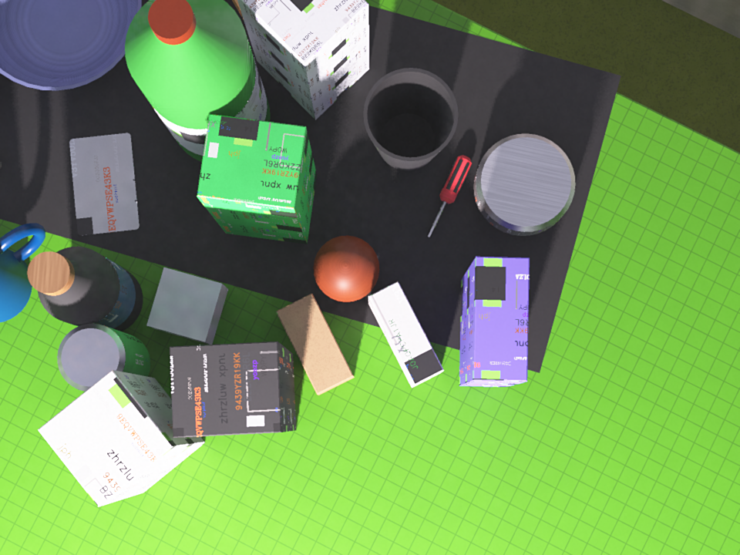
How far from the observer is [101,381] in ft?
3.374

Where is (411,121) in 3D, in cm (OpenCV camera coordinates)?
(3.6, -13.7, 124.9)

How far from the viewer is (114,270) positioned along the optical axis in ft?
3.658

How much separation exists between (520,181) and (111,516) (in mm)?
453

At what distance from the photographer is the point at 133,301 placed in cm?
119.2

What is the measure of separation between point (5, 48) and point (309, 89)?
0.293 metres

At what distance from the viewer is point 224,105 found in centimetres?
104.9

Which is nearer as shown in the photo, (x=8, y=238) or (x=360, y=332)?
(x=8, y=238)

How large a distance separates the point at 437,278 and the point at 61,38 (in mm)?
394

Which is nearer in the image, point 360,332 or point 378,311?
point 378,311

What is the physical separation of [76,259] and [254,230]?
0.579 ft

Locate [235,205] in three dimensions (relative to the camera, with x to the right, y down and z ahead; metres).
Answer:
(-0.100, -0.054, 1.057)

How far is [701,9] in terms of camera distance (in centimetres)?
187.8

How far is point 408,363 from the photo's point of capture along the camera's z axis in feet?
3.788

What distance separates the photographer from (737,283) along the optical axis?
123.9cm

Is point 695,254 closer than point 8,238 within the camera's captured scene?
No

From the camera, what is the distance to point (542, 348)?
1.233m
